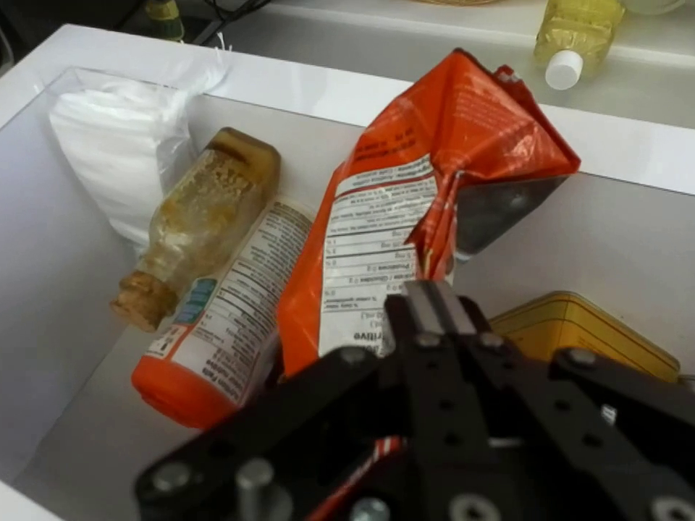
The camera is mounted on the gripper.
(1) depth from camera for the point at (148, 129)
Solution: 0.297 m
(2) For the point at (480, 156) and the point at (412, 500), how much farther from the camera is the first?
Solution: 0.103 m
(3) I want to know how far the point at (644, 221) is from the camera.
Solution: 0.239 m
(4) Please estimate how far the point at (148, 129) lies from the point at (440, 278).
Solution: 0.200 m
